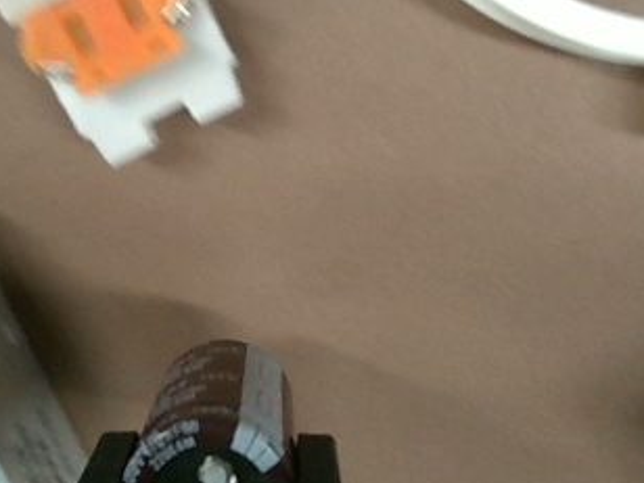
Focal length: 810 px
Prompt: I'd like to know the distance between the capacitor near (210, 452) and point (350, 237).
Response: 3.0 in

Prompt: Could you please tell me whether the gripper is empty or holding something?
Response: The gripper is holding something between its black jaws.

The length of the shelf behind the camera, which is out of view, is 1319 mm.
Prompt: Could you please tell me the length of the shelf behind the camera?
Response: The shelf behind the camera is 1319 mm long.

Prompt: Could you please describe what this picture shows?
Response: A brown cylindrical capacitor with a pale stripe sits between black gripper jaws above a plain brown surface, with an orange and white plastic part at the upper left, part of a white curved object at the upper right, and a greyish object at the lower left edge.

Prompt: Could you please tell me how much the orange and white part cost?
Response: I'm sorry, but I can't tell its price from the photo.

